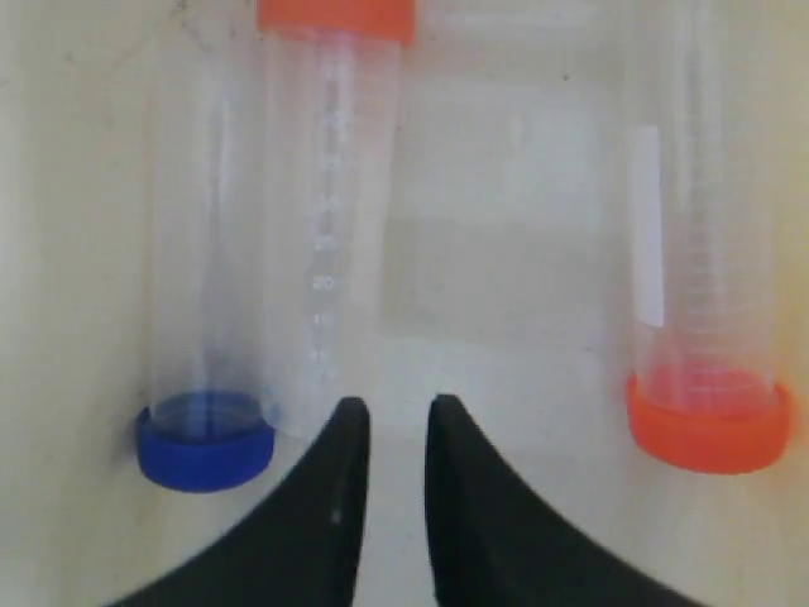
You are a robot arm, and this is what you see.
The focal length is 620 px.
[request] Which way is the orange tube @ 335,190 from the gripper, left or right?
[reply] left
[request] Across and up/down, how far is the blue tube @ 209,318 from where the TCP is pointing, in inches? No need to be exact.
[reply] left: 2in / up: 0in
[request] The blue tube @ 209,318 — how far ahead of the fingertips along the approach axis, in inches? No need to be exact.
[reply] 2in
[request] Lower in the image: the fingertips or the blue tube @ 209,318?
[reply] the fingertips
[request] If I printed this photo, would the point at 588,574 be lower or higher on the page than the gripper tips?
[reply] lower
